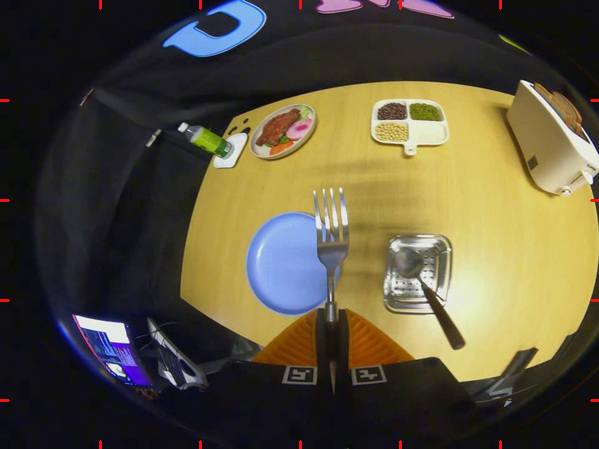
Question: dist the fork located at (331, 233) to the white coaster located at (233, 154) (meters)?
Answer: About 0.580 meters.

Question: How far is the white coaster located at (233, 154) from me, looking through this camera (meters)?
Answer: About 0.612 meters.

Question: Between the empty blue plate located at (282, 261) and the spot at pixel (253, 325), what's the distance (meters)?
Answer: About 0.188 meters.

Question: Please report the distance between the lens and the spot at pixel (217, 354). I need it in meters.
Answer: About 1.097 meters.

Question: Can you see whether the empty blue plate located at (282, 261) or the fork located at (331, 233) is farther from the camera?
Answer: The empty blue plate.

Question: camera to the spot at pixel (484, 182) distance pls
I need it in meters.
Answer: About 0.230 meters.

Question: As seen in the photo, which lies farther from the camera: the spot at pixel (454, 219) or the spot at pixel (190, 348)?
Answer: The spot at pixel (190, 348).

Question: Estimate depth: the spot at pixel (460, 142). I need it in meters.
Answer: About 0.268 meters.

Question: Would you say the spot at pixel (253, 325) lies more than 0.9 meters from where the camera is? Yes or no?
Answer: No.

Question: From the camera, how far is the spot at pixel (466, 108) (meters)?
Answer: About 0.266 meters.

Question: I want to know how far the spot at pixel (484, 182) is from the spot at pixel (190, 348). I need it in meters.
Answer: About 1.628 meters.

